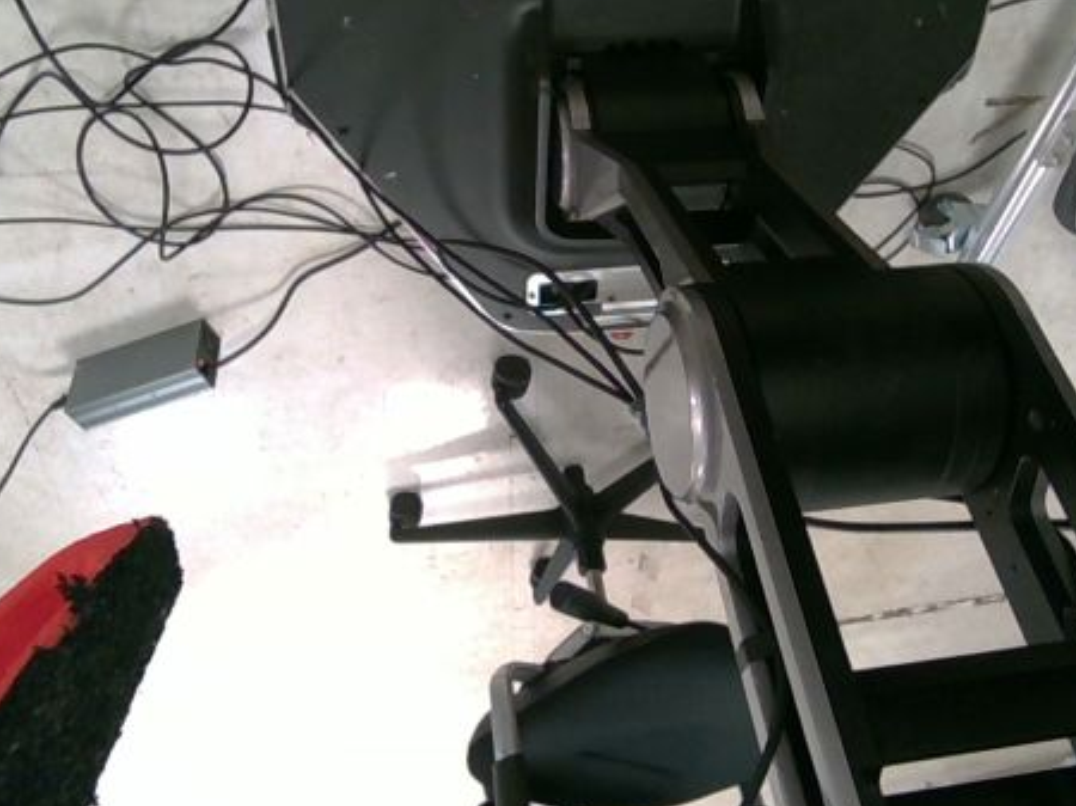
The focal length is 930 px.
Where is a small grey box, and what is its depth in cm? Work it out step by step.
Pixel: (139, 371)
Edge pixels: (66, 400), (219, 348)
Span in the image = √((219 − 66)² + (400 − 348)²) = 162 px
True span ≈ 22.5 cm
Distance = focal length × true span / span in the image = 930 × 22.5 / 162 = 129.2 cm
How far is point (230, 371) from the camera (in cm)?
138.9
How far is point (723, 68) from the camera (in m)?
0.812
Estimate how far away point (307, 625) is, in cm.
191.8
